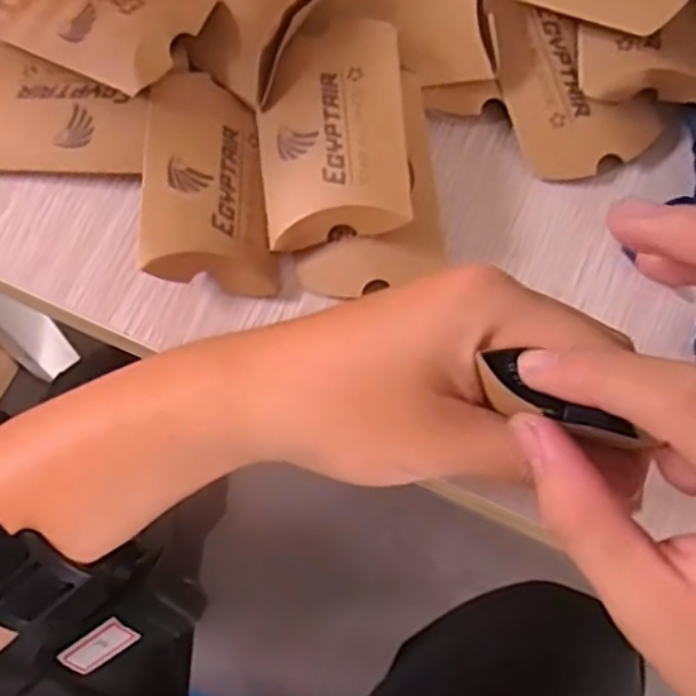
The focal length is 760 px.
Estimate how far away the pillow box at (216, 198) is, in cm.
29.7
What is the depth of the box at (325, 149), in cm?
29.4
